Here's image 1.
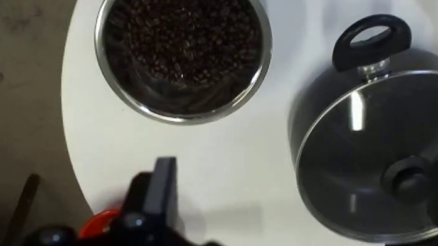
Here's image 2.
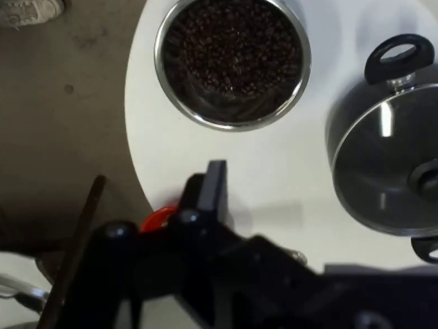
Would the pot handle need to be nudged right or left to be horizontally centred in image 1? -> left
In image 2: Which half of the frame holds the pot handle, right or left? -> right
